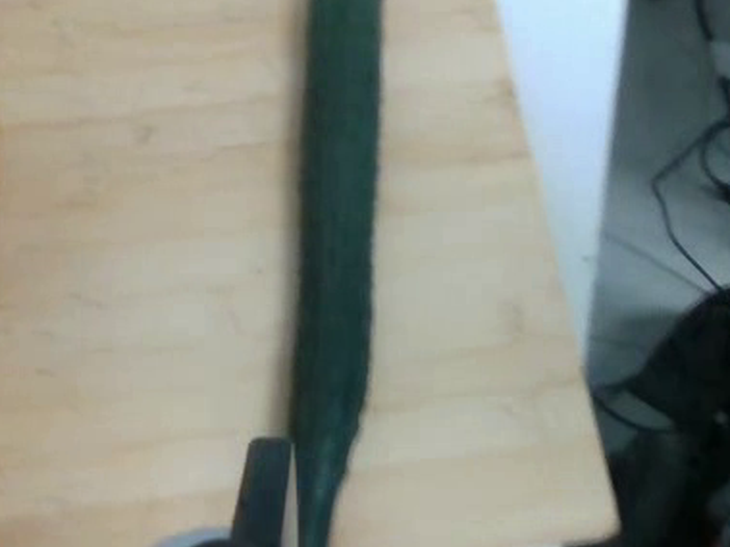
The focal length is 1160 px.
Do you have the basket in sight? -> nope
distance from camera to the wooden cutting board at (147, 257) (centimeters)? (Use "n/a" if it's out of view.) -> 55.5 cm
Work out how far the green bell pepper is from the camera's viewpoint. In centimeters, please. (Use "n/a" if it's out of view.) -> n/a
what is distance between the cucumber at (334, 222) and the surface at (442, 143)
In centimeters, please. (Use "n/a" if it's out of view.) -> 9.2 cm
